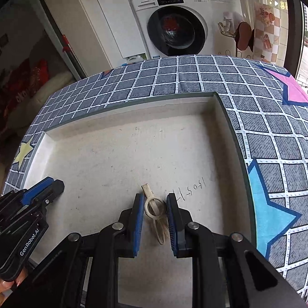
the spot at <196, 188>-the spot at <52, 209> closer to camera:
spot at <196, 188>
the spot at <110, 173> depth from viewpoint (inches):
6.4
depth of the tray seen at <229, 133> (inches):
4.9
